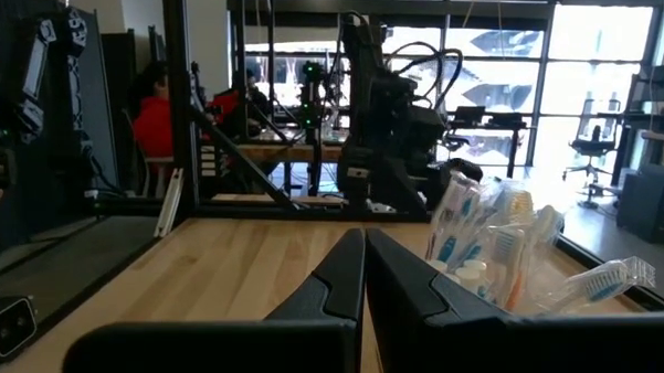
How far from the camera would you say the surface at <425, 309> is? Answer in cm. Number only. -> 6
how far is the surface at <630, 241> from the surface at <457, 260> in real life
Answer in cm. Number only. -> 321
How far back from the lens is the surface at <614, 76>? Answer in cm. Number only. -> 393
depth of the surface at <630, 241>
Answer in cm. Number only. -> 270
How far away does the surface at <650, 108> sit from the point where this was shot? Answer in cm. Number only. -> 322
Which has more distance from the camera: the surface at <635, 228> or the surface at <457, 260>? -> surface at <635, 228>
